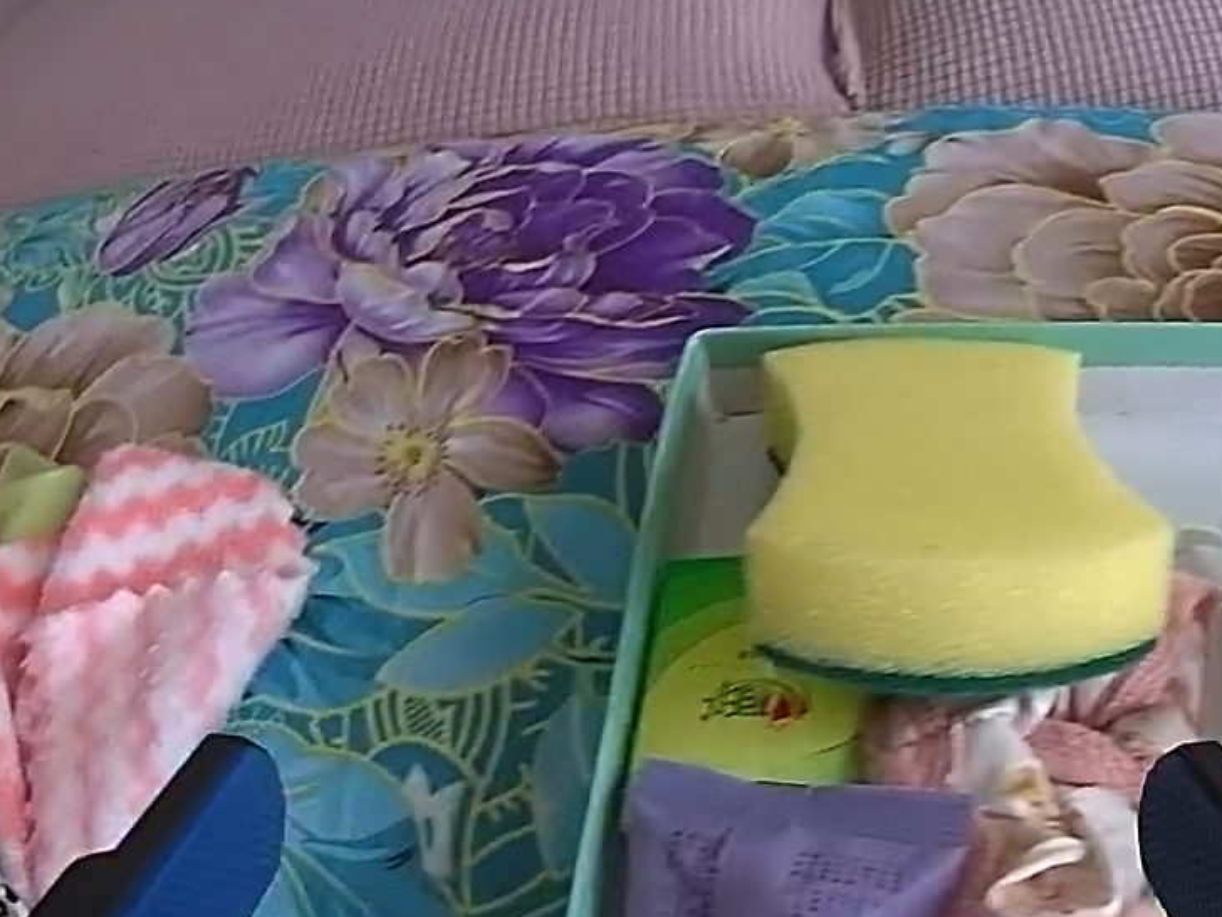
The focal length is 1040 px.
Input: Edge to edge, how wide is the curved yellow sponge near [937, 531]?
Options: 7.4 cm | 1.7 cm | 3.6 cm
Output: 7.4 cm
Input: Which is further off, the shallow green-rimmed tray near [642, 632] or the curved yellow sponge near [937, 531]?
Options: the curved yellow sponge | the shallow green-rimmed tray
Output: the shallow green-rimmed tray
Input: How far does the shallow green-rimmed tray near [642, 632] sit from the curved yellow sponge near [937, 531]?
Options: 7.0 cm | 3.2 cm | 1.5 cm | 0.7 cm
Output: 7.0 cm
